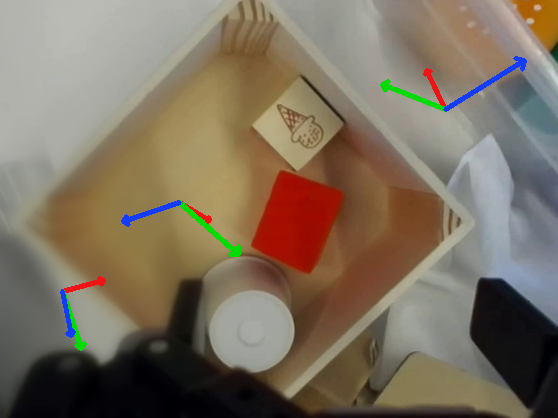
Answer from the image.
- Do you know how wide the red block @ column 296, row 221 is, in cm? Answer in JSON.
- {"estimate_cm": 3.2}
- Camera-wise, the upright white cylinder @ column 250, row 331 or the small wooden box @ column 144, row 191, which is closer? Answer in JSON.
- {"estimate": "upright white cylinder"}
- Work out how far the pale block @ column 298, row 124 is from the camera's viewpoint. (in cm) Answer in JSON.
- {"estimate_cm": 22.5}
